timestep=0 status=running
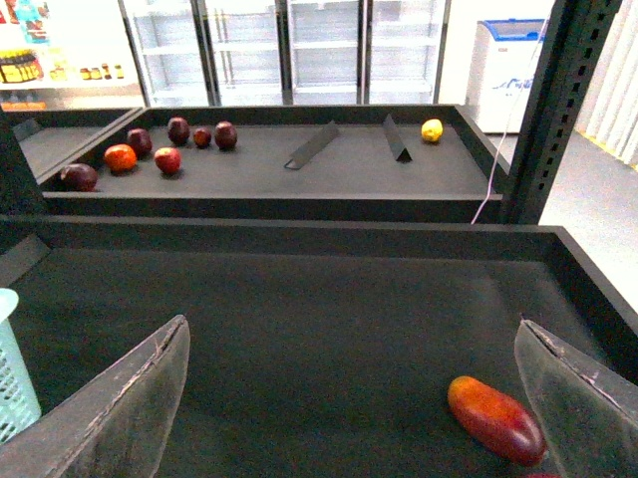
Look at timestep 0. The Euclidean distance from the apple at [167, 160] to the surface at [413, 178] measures 688 millimetres.
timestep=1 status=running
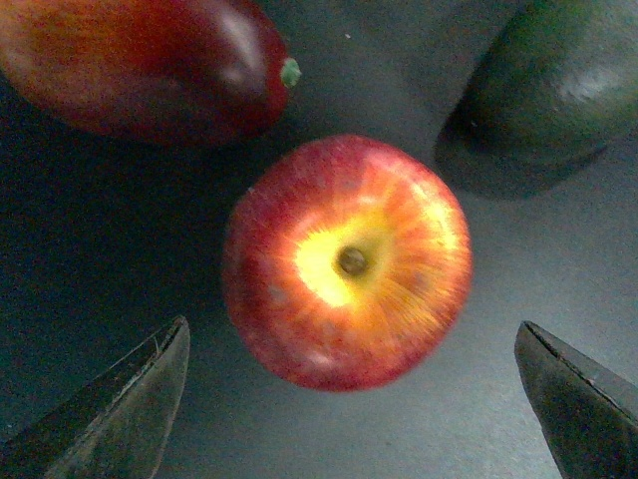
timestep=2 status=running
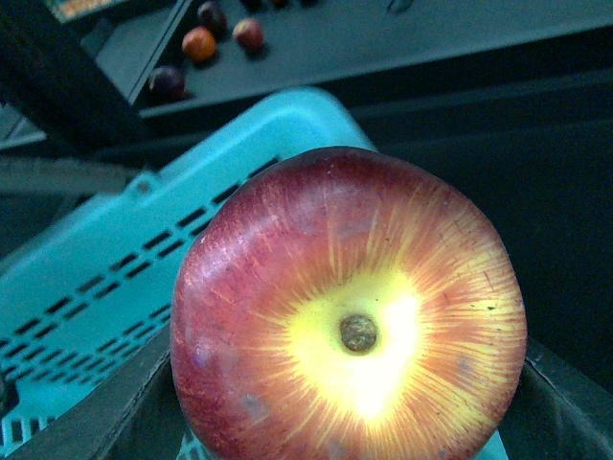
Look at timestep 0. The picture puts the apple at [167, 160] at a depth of 1121 millimetres.
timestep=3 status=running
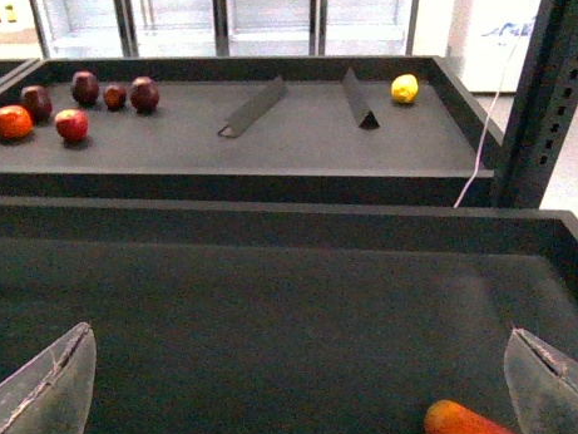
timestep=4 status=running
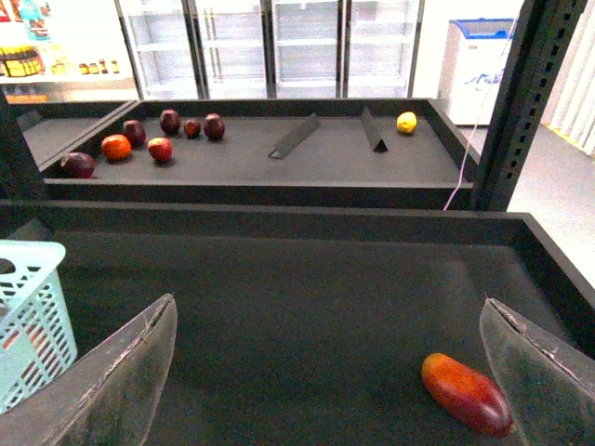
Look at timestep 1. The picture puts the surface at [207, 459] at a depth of 169 millimetres.
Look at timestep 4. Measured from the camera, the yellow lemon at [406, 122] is 1288 millimetres away.
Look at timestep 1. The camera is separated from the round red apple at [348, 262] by 107 millimetres.
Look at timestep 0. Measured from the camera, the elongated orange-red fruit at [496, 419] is 463 millimetres away.
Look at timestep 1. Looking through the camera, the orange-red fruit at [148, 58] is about 115 millimetres away.
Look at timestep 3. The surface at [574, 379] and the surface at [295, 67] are 1467 millimetres apart.
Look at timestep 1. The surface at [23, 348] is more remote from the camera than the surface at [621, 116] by 54 millimetres.
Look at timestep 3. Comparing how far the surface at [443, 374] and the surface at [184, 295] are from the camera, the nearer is the surface at [443, 374].
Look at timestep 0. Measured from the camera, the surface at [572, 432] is 80 millimetres away.
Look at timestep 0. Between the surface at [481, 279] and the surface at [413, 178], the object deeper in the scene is the surface at [413, 178].
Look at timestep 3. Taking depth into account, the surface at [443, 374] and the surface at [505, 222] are 293 millimetres apart.
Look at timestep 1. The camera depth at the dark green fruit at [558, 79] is 119 millimetres.
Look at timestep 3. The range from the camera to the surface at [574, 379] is 84 millimetres.
